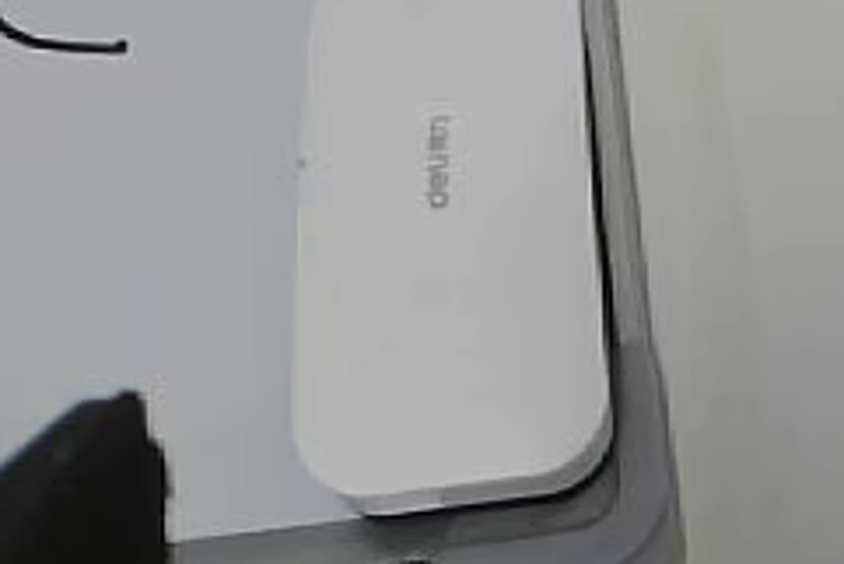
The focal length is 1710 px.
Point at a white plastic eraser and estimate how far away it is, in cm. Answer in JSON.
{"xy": [453, 383], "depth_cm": 32.4}
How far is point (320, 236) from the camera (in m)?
0.346
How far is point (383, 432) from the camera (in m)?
0.321
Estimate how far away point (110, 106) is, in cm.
41.2
